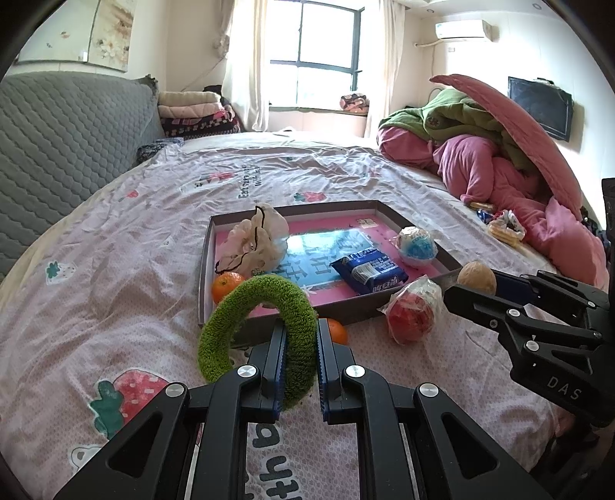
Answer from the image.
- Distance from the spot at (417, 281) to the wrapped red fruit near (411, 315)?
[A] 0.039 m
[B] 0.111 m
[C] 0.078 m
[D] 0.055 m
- [A] 0.039 m
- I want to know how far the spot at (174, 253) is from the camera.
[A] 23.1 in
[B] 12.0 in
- [B] 12.0 in
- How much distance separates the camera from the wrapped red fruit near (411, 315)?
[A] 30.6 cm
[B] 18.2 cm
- [B] 18.2 cm
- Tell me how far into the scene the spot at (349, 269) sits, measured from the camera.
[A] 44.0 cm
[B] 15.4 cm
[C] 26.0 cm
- [C] 26.0 cm
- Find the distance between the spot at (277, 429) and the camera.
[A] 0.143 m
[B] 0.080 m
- [A] 0.143 m
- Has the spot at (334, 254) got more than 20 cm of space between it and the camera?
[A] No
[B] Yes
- [B] Yes
